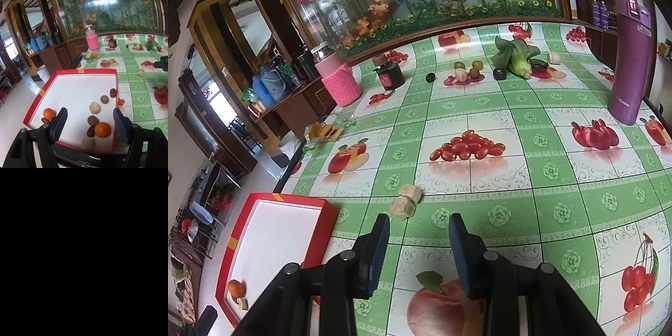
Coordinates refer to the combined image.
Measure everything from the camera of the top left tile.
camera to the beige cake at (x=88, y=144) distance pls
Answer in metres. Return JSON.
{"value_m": 0.137}

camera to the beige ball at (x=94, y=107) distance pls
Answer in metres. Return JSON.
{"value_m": 0.198}

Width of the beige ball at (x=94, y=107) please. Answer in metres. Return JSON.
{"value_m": 0.027}

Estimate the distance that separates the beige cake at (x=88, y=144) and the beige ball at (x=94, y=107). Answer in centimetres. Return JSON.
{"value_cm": 8.7}

